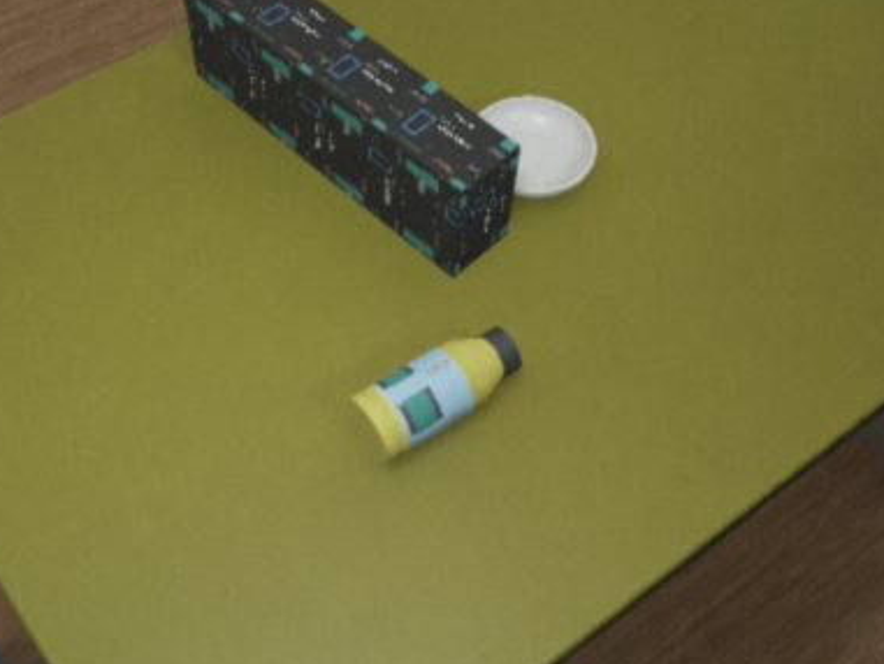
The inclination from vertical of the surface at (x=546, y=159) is 90 degrees.
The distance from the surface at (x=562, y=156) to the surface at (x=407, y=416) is 0.26 meters.
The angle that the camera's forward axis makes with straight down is 34 degrees.
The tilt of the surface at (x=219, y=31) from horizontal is 90 degrees.
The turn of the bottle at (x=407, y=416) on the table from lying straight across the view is 36 degrees.
